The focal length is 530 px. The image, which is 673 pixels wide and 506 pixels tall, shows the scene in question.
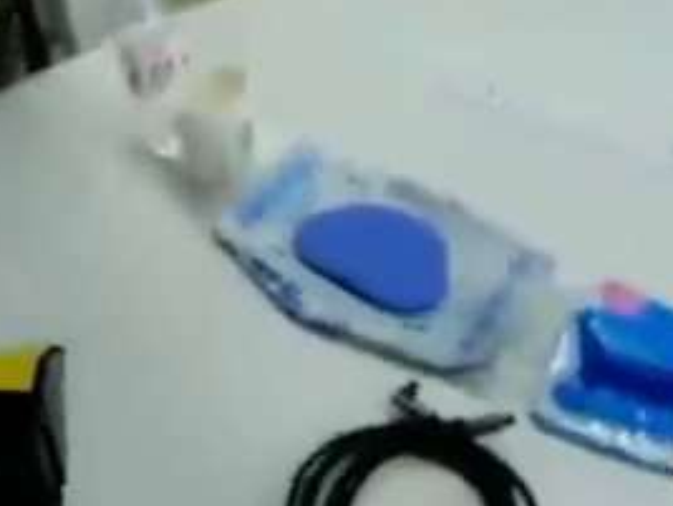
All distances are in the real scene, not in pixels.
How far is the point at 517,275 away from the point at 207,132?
9.40 inches

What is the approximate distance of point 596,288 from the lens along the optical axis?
1.050 feet

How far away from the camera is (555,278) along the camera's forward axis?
33.1cm

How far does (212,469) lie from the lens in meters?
0.261

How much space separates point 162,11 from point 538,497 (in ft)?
1.376

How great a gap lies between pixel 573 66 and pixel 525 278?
344 mm

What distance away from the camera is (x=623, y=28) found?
1.967 ft

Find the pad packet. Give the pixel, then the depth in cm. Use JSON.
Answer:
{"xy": [381, 260], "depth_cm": 34.1}

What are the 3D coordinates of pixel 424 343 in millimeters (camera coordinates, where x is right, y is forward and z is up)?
(48, 297, -52)

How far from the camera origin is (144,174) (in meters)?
0.446

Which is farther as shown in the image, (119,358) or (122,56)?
(122,56)

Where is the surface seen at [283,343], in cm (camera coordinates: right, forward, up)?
(-3.1, 31.6, -5.5)

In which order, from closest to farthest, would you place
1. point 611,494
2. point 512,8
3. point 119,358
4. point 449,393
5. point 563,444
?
point 611,494 → point 563,444 → point 449,393 → point 119,358 → point 512,8

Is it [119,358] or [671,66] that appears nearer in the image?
[119,358]

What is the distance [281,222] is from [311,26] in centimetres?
39.6

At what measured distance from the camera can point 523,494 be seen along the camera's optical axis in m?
0.231

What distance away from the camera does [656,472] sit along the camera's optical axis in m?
0.228

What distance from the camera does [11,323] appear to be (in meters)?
0.330
